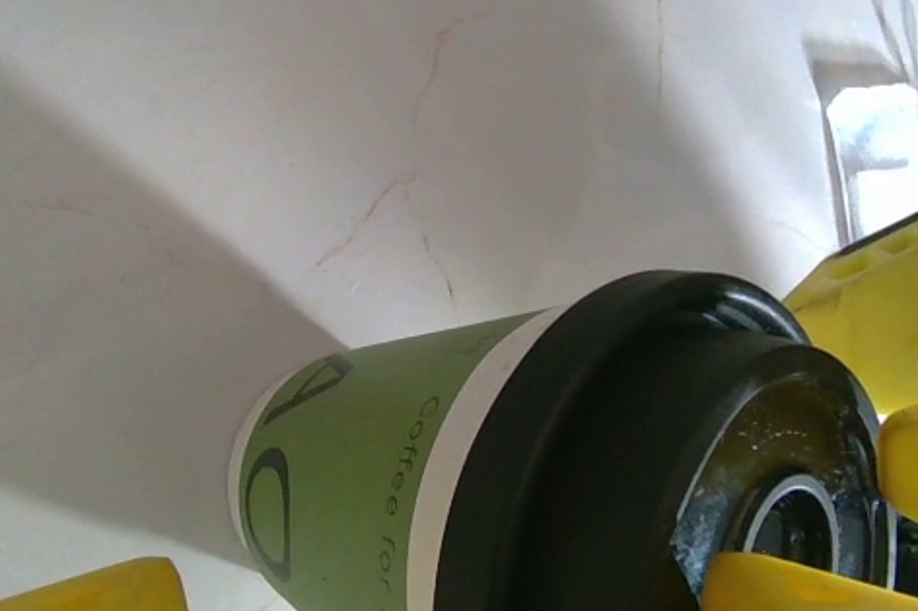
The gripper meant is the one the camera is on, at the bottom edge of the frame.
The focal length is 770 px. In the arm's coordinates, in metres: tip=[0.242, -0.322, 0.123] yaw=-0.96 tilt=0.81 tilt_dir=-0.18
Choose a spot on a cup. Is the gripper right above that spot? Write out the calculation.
Cup: pixel (388, 508)
Where the gripper would land: (439, 596)
Offset right in the image ≈ 0.004 m
Offset up in the image ≈ 0.008 m
Image right, in the arm's axes = (cos(yaw), sin(yaw)) = (cos(-0.96), sin(-0.96)) = (0.574, -0.819)
Image up, in the arm's axes = (-sin(yaw), cos(yaw)) = (0.819, 0.574)
Move = offset right × image right + offset up × image up = 0.004 × (0.574, -0.819) + 0.008 × (0.819, 0.574) = (0.009, 0.001) m
New position = tip + move = (0.242, -0.322) + (0.009, 0.001) = (0.251, -0.321) m
Distance to move = √(0.009² + 0.001²) = 0.009 m
Lined up (within 0.02 m)? 0.009 < 0.02, so yes
